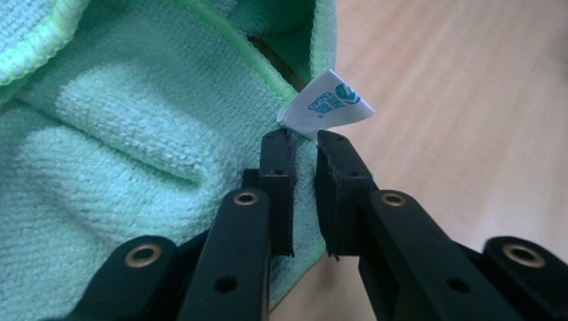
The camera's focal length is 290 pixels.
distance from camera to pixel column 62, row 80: 0.102 m
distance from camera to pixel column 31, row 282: 0.083 m
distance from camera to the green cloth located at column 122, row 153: 0.099 m
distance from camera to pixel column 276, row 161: 0.086 m
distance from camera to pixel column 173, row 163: 0.095 m
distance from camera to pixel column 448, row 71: 0.142 m
